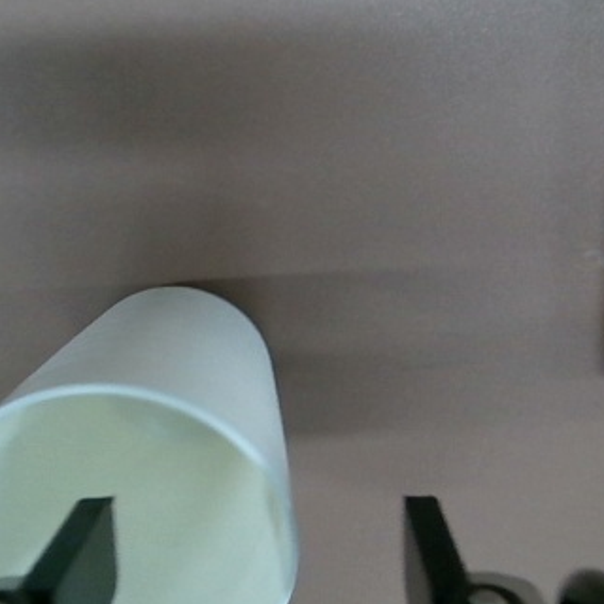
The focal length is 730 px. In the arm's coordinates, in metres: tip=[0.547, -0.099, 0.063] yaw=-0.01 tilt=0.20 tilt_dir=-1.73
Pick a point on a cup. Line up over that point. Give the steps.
Cup: at (195, 472)
Where the gripper would land: (255, 514)
Offset right in the image: about -0.020 m
Offset up in the image: about -0.013 m, after correcting for the viewing angle (in raw pixels, the point is above the landing spot)
Image right, in the arm's axes = (cos(yaw), sin(yaw)) = (cos(-0.01), sin(-0.01)) = (1.000, -0.010)
Image up, in the arm's axes = (-sin(yaw), cos(yaw)) = (0.010, 1.000)
Move = offset right * image right + offset up * image up = -0.020 * (1.000, -0.010) + (-0.013) * (0.010, 1.000) = (-0.020, -0.013) m
New position = tip + move = (0.547, -0.099) + (-0.020, -0.013) = (0.527, -0.112) m
Length of the move = sqrt((-0.020)^2 + (-0.013)^2) = 0.024 m
Lined up already (within 0.02 m)? 0.024 >= 0.02, so no
